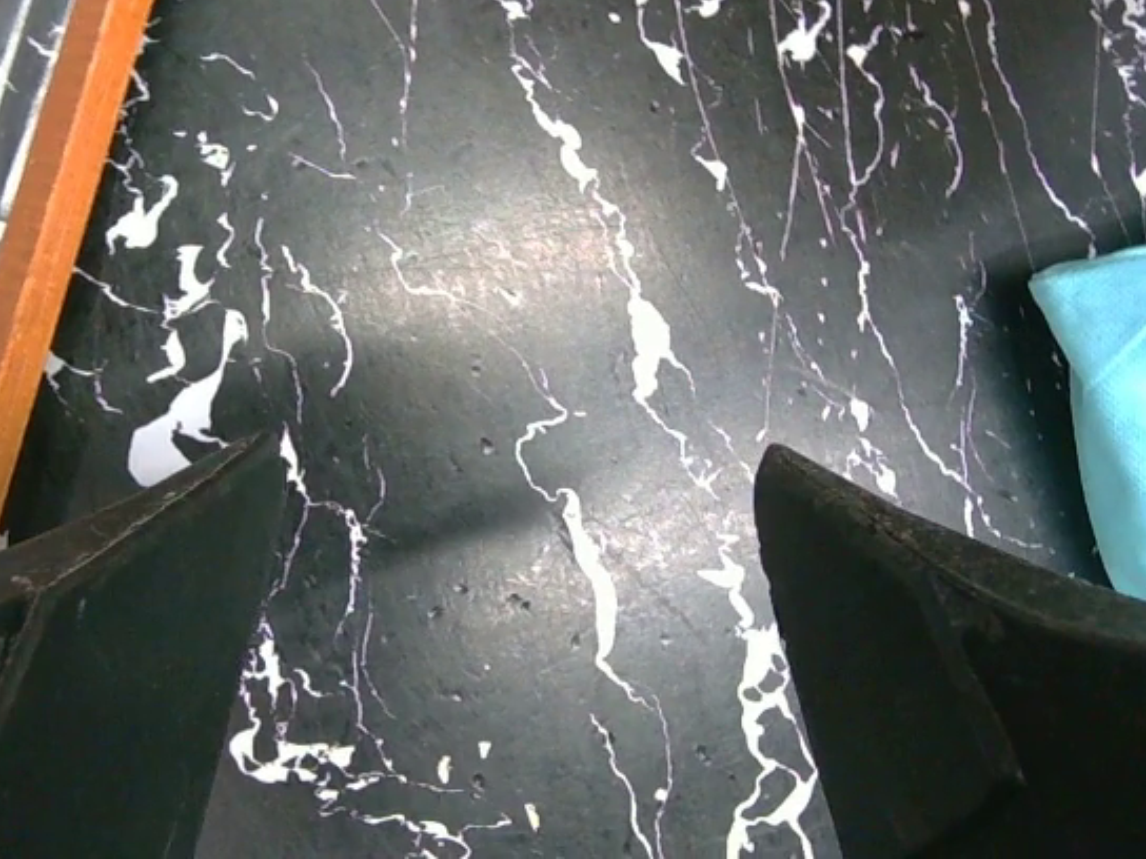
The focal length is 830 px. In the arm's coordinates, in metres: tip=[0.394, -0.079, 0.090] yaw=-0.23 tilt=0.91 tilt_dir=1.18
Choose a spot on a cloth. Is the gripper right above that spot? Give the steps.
Cloth: pixel (1132, 312)
Spot straight below the gripper: (461, 436)
Error right in the picture: about 0.182 m
Error up in the picture: about 0.035 m
Picture right, in the arm's axes = (cos(yaw), sin(yaw)) = (cos(-0.23), sin(-0.23)) = (0.974, -0.228)
Picture up, in the arm's axes = (-sin(yaw), cos(yaw)) = (0.228, 0.974)
Move = error right * picture right + error up * picture up = 0.182 * (0.974, -0.228) + 0.035 * (0.228, 0.974) = (0.185, -0.007) m
Goal = tip + move = (0.394, -0.079) + (0.185, -0.007) = (0.579, -0.086) m
Length of the move = sqrt(0.185^2 + (-0.007)^2) = 0.185 m
Lined up (within 0.02 m)? 0.185 >= 0.02, so no
